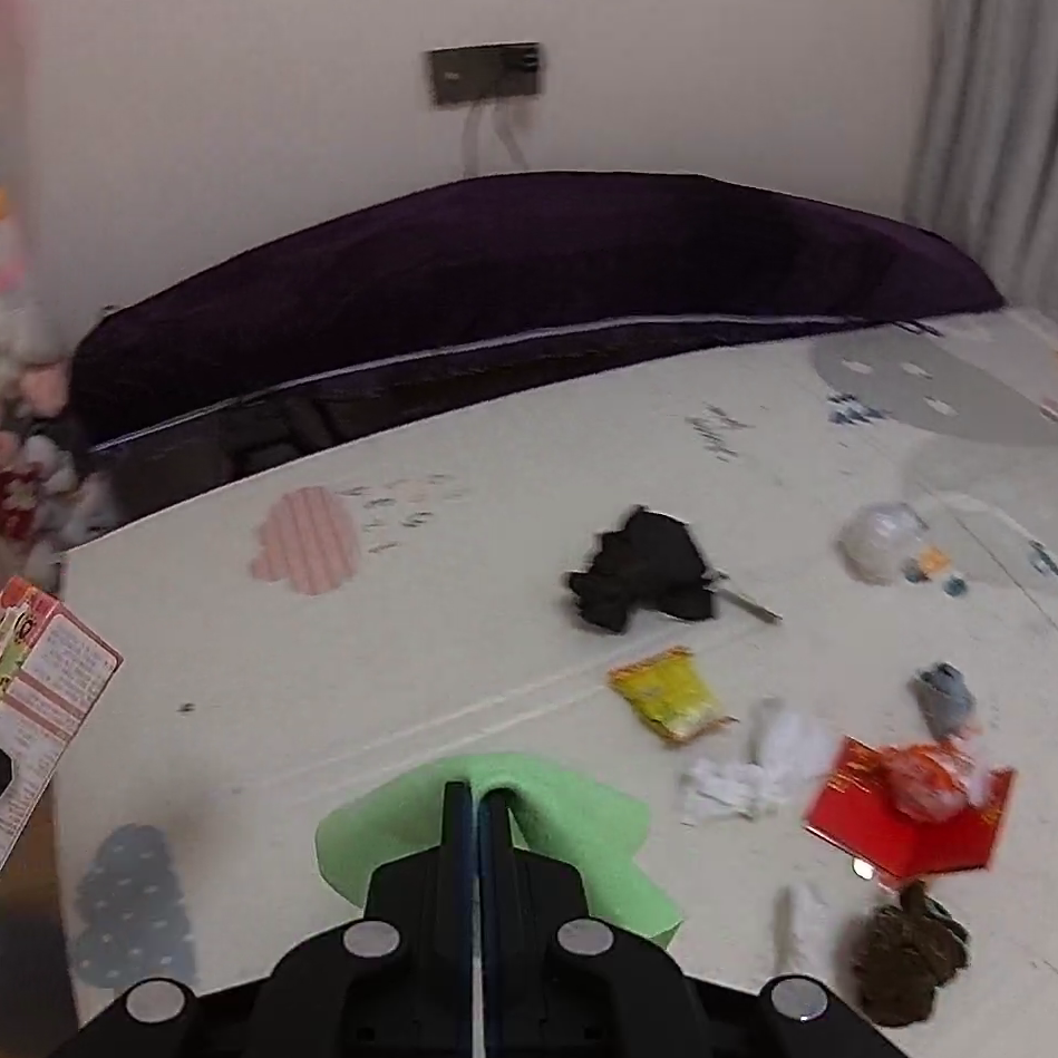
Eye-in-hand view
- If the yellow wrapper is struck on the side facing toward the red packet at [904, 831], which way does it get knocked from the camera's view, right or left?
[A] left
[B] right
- [A] left
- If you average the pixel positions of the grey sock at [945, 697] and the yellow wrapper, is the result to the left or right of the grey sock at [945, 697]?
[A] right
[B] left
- [B] left
